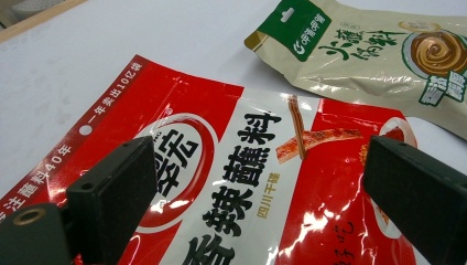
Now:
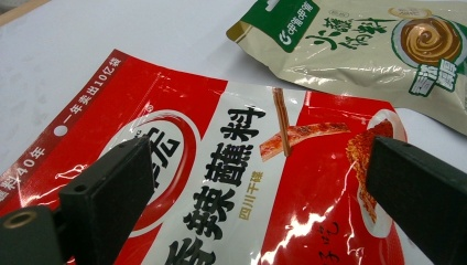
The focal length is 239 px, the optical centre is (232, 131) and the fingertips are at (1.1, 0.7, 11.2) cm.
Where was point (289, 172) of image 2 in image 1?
[305, 174]
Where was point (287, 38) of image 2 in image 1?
[301, 48]
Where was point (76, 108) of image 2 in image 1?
[100, 109]
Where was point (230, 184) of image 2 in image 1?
[248, 185]
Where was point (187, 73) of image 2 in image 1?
[204, 78]
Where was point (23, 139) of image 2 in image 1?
[48, 138]
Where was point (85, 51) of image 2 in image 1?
[107, 55]
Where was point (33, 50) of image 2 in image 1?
[57, 53]
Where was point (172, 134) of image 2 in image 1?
[191, 136]
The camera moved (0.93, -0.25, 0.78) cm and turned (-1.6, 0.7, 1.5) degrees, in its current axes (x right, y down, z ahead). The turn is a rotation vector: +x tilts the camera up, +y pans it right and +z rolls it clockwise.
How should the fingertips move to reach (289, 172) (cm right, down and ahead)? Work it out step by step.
Match in image 1: (305, 174)
Lens distortion: small
Without the rotation = (305, 174) rotated by (1.6, -0.7, -1.5) degrees = (303, 165)
Shift in x = 303 - 289 = 14 px
Pixels from centre = 303 - 232 = 71 px
Depth = (focal length * move right - pixels from centre * move ahead) / shift = (239 * 0.93 - 71 * 0.78) / 14 = (222.27 - 55.38) / 14 = 166.89 / 14 = 11.9 cm
Right of the camera = (x - centre x) * depth / focal length = (289 - 232) * 11.9 / 239 = 2.8 cm
Down from the camera = (y - centre y) * depth / focal length = (172 - 131) * 11.9 / 239 = 2.0 cm
Offset = (right, down, depth) - fingertips = (2.8, 2.0, 11.9) - (1.1, 0.7, 11.2) = (1.7, 1.3, 0.7) cm
Is that point where the fingertips would close? maybe
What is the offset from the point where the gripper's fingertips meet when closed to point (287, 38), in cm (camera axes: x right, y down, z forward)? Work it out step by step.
Match in image 1: (301, 48)
Lens distortion: small
Without the rotation = (301, 48) rotated by (1.6, -0.7, -1.5) degrees = (296, 39)
Shift in x = 296 - 287 = 9 px, too small to triangulate
Depth by eye: about 19.2 cm
Right of the camera = (x - centre x) * depth / focal length = (287 - 232) * 19.2 / 239 = 4.4 cm
Down from the camera = (y - centre y) * depth / focal length = (38 - 131) * 19.2 / 239 = -7.5 cm
Offset = (right, down, depth) - fingertips = (4.4, -7.5, 19.2) - (1.1, 0.7, 11.2) = (3.3, -8.2, 8.0) cm
Is that point where the fingertips would close? no
